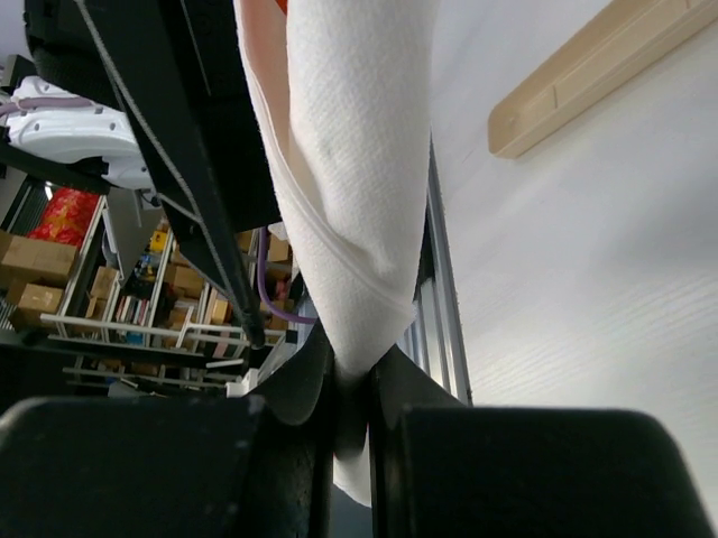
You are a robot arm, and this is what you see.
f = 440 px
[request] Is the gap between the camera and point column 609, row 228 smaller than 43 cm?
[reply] yep
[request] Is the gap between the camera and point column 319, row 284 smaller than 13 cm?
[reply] yep
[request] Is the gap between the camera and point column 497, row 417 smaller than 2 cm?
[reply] nope
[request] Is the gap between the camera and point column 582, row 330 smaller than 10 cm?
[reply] nope
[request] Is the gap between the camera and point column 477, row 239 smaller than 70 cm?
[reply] yep
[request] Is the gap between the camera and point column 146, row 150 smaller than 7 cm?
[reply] nope
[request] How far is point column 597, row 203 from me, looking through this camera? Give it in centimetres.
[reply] About 28.3 cm.
